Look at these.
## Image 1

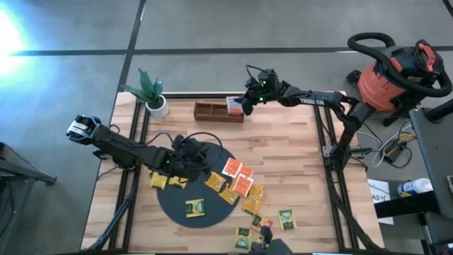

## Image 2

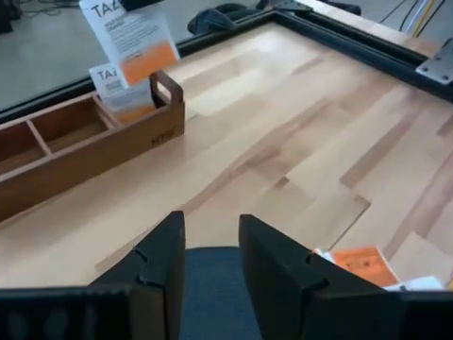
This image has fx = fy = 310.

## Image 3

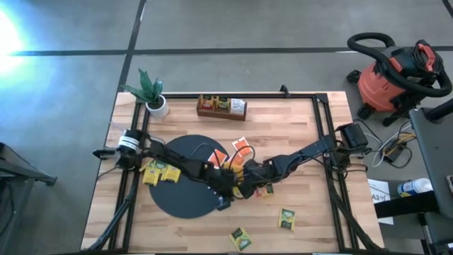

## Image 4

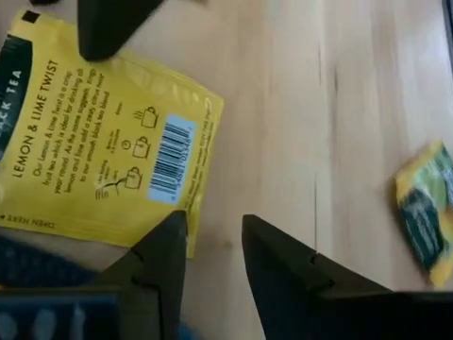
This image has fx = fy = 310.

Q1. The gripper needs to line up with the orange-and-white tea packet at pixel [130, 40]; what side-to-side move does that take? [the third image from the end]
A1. 6.5 cm to the left.

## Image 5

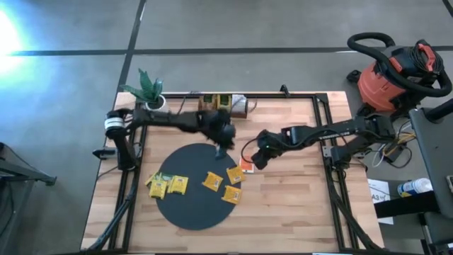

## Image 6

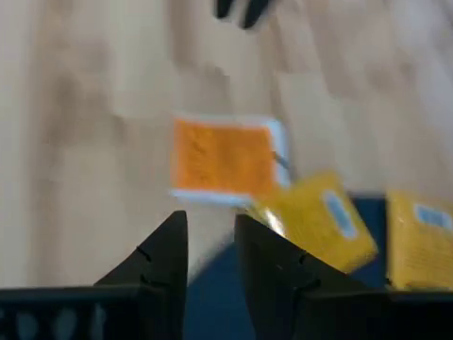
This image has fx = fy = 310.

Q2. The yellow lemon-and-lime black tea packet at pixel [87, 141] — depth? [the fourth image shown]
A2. 9.4 cm.

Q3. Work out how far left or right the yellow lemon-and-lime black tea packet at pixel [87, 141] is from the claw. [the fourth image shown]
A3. 4.1 cm to the left.

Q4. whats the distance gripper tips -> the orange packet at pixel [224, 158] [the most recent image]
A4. 10.9 cm.

